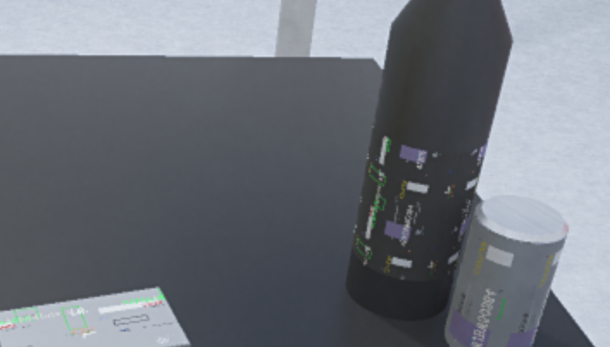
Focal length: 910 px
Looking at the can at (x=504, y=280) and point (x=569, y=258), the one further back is point (x=569, y=258).
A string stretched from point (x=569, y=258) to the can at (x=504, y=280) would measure 1625 millimeters.
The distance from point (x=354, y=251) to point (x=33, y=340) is 307 millimeters.
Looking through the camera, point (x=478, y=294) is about 703 millimeters away.
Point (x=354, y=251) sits 779 millimeters from the camera.
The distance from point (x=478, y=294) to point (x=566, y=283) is 1509 millimeters.
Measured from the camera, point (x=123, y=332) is 586 millimeters away.
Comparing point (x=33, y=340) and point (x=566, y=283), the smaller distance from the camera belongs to point (x=33, y=340).
